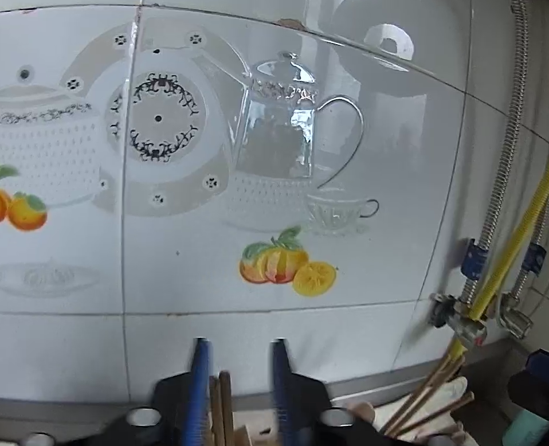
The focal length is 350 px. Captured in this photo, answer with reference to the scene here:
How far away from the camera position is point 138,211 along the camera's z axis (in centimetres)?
25.6

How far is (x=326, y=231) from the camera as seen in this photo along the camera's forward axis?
1.056 ft

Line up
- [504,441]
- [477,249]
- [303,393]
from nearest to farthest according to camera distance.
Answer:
[303,393] < [477,249] < [504,441]

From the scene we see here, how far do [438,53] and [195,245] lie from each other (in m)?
0.308

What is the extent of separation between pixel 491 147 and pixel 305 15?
28.0 centimetres

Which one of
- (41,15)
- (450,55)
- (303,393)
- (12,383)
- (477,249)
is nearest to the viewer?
(303,393)

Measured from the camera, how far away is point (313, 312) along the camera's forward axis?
0.347m

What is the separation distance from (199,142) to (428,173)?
23.7 cm

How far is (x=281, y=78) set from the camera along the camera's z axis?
0.264 metres

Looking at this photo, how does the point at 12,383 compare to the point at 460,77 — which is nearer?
the point at 12,383

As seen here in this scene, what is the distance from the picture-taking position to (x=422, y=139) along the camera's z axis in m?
0.331

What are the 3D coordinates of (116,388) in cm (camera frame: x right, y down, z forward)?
(-15.4, 16.1, 29.5)

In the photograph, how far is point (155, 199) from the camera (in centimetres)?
25.8

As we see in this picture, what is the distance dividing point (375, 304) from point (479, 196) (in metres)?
0.191

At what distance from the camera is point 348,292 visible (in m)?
0.355

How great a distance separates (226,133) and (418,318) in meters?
0.326

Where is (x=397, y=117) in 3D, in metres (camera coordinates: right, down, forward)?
(0.118, -0.102, 0.313)

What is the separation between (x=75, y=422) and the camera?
0.260 meters

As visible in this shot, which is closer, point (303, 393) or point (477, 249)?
point (303, 393)

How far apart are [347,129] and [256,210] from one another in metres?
0.107

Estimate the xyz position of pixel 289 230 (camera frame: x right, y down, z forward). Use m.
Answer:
(0.013, 0.007, 0.308)

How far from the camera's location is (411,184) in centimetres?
34.3

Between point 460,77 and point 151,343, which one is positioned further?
point 460,77
